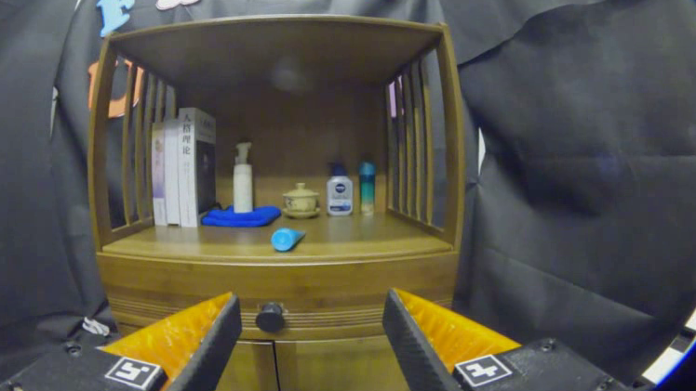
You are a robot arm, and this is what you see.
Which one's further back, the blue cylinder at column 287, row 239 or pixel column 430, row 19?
pixel column 430, row 19
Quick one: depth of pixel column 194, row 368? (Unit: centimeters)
7.3 cm
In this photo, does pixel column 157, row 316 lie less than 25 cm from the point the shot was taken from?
no
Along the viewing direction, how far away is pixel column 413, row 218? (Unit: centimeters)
57.2 cm
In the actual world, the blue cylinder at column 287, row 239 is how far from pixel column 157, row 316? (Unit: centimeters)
24.7 cm
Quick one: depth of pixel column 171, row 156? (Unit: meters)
0.505 m
